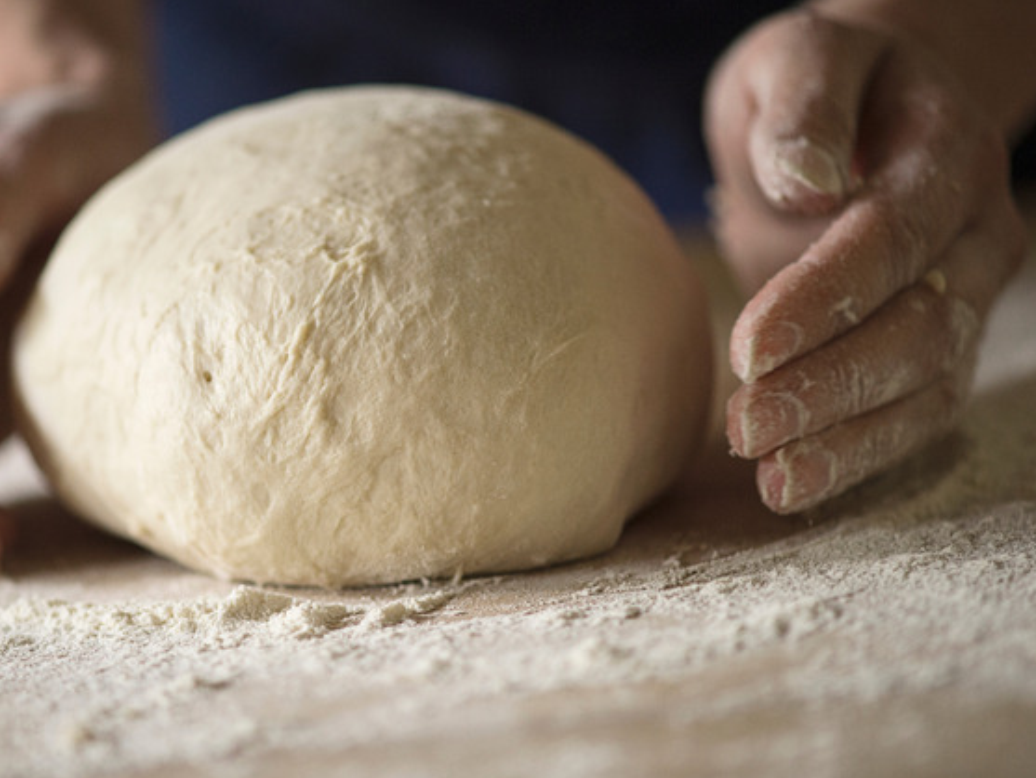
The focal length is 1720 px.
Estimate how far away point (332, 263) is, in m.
0.513
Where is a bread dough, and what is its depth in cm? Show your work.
Position in the image: (365, 345)
Edges: (13, 362), (705, 334)
Span in pixels = sqrt((705 - 13)**2 + (362 - 334)**2) = 693 px
Physical span ~ 21.0 cm
Distance = focal length * physical span / span in pixels = 1720 * 21.0 / 693 = 52.1 cm
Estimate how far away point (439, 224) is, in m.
0.521
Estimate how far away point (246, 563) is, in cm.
52.7
